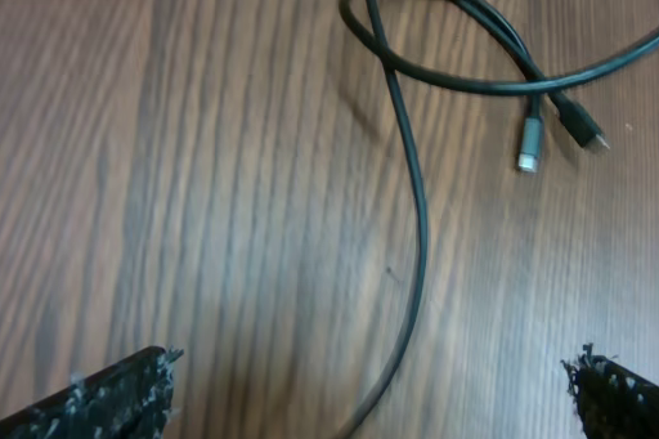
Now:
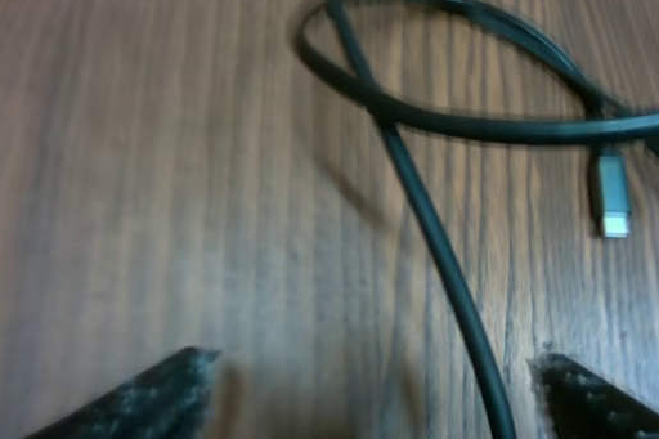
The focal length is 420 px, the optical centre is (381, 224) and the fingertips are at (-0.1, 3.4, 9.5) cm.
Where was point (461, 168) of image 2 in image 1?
[435, 109]
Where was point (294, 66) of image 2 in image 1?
[332, 18]
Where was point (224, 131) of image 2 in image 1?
[281, 59]
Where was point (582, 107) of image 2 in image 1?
[524, 79]
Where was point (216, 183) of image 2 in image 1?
[272, 93]
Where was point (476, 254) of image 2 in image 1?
[434, 166]
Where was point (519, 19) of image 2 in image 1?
[495, 12]
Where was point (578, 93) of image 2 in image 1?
[525, 72]
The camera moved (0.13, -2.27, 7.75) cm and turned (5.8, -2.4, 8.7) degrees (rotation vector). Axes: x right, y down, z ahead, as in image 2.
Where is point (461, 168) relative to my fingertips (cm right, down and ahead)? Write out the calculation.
Match in image 1: (435, 109)
Lens distortion: small
Corrected for the turn = (435, 109) rotated by (-5.8, 2.4, -8.7) degrees = (437, 145)
Parallax in x = 437 − 461 = -24 px
Pixels from centre = 437 − 381 = 56 px
Depth = (focal length × move right − pixels from centre × move ahead) / parallax = (420 × 0.13 − 56 × 7.75) / (-24) = (54.6 − 434) / (-24) = -379.4 / (-24) = 15.8 cm
Right of the camera = (x − centre x) × depth / focal length = (461 − 381) × 15.8 / 420 = 3.0 cm
Down from the camera = (y − centre y) × depth / focal length = (168 − 224) × 15.8 / 420 = -2.1 cm
Offset = (right, down, depth) − fingertips = (3.0, -2.1, 15.8) − (-0.1, 3.4, 9.5) = (3.1, -5.5, 6.3) cm
Between the fingers? no
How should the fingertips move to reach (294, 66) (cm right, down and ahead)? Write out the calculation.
Match in image 1: (332, 18)
Lens distortion: small
Corrected for the turn = (332, 18) rotated by (-5.8, 2.4, -8.7) degrees = (325, 77)
Parallax in x = 325 − 294 = 31 px
Pixels from centre = 325 − 381 = -56 px
Depth = (focal length × move right − pixels from centre × move ahead) / parallax = (420 × 0.13 − (-56) × 7.75) / 31 = (54.6 − (-434)) / 31 = 488.6 / 31 = 15.8 cm
Right of the camera = (x − centre x) × depth / focal length = (294 − 381) × 15.8 / 420 = -3.3 cm
Down from the camera = (y − centre y) × depth / focal length = (66 − 224) × 15.8 / 420 = -5.9 cm
Offset = (right, down, depth) − fingertips = (-3.3, -5.9, 15.8) − (-0.1, 3.4, 9.5) = (-3.2, -9.3, 6.3) cm
Between the fingers? no
